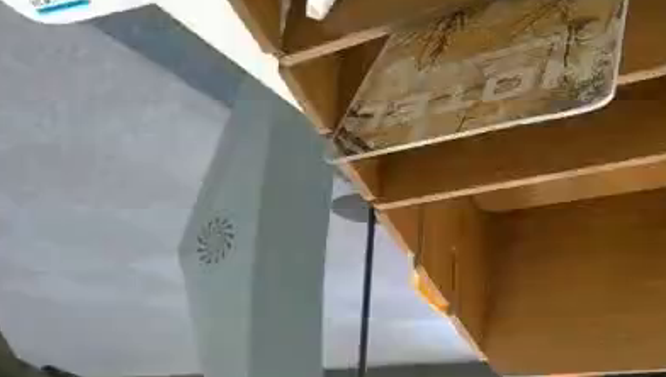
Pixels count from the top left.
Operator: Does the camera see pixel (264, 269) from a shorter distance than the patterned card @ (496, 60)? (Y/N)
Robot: N
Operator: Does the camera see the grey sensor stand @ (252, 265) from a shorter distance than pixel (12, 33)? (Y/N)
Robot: Y
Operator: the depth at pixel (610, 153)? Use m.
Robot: 0.175 metres
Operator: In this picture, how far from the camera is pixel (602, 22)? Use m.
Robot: 0.127 metres
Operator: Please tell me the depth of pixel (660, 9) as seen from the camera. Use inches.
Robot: 6.1 inches
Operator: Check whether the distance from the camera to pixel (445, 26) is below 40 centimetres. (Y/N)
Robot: Y
